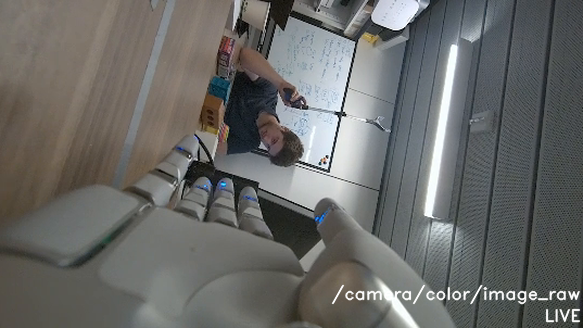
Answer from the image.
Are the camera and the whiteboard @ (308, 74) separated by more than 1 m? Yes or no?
Yes.
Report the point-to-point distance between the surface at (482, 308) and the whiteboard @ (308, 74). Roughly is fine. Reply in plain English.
Around 1.9 m.
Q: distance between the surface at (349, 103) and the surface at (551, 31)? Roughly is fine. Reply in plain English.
My estimate is 1.4 m.
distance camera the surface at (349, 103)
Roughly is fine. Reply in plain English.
I'd say 2.5 m.
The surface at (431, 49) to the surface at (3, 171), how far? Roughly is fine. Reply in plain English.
Around 2.8 m, point to point.
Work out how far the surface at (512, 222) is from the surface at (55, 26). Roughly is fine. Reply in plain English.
Best guess: 1.8 m.
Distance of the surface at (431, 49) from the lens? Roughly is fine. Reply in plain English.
Maybe 2.4 m.
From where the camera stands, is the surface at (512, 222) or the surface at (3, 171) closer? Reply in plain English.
Going with the surface at (3, 171).
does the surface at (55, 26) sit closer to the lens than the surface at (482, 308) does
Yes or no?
Yes.
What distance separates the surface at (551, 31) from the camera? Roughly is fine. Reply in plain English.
About 1.5 m from the camera.
